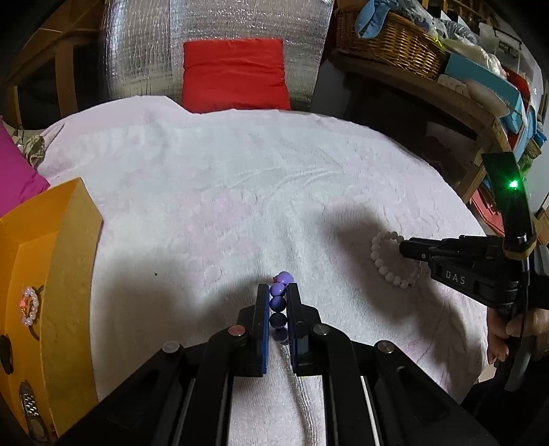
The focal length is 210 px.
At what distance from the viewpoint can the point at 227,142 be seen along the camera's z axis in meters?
0.343

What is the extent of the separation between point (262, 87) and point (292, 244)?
2.245 feet

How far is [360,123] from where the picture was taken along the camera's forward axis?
3.091 ft

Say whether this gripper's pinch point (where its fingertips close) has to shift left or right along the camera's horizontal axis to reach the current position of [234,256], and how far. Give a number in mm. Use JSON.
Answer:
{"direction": "left", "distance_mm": 36}

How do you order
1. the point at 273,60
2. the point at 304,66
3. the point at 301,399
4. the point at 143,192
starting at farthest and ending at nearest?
the point at 304,66 > the point at 273,60 > the point at 143,192 > the point at 301,399

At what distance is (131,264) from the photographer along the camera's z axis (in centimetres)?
16.9

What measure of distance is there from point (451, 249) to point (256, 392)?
216 millimetres

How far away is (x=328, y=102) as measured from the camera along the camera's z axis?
2.984ft

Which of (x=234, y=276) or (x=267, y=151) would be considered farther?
(x=267, y=151)

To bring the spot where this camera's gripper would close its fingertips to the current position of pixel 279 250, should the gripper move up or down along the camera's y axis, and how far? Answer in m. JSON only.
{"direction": "up", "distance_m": 0.021}

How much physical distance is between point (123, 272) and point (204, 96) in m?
0.649

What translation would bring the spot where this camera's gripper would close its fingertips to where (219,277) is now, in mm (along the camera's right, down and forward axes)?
(-47, 0, 44)

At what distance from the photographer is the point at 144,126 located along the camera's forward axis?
0.357m

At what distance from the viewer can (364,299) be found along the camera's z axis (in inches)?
6.84

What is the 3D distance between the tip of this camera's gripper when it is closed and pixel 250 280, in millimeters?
49

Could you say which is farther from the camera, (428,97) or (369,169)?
(428,97)

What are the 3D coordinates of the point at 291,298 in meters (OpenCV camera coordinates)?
(0.009, 0.032, 0.103)

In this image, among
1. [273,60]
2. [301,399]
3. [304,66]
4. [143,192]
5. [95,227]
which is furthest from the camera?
[304,66]

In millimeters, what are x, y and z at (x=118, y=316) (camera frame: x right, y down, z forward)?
(-132, 68, 133)

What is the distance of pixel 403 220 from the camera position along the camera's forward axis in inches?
10.36

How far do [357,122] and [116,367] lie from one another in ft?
4.094

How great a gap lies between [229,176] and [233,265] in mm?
136

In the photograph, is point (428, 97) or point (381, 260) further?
point (428, 97)

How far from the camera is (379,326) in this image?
156 millimetres

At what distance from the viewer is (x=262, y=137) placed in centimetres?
37.0

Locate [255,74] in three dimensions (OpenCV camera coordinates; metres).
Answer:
(-0.069, -0.591, 0.602)

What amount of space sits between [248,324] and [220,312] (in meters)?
0.079
